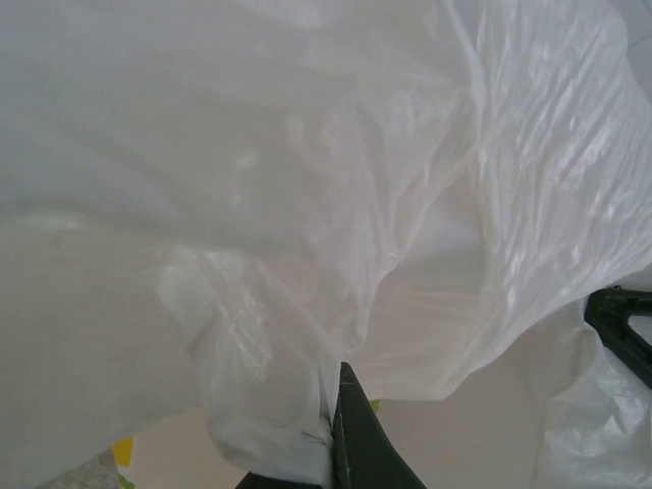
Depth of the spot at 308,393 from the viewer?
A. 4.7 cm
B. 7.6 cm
B
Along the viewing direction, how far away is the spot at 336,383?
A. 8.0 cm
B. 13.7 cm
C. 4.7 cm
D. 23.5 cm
A
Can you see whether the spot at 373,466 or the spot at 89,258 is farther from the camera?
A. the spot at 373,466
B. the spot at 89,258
B
